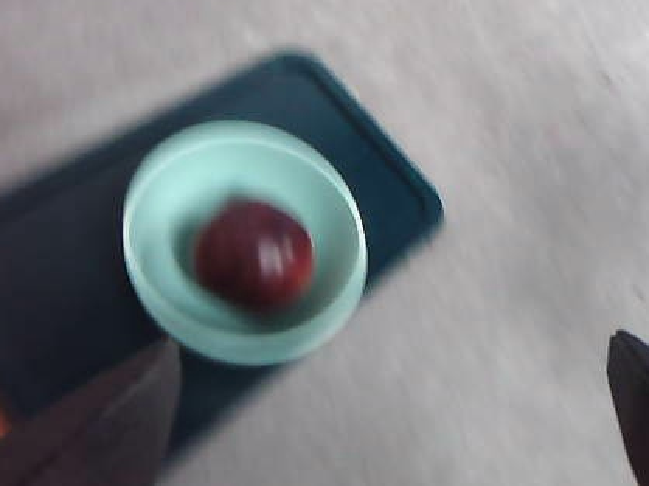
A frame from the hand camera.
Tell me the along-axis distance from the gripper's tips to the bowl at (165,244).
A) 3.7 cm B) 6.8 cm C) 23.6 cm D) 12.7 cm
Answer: C
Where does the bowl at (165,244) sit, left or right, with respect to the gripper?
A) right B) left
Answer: B
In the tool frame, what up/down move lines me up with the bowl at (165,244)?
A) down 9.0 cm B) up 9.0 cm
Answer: A
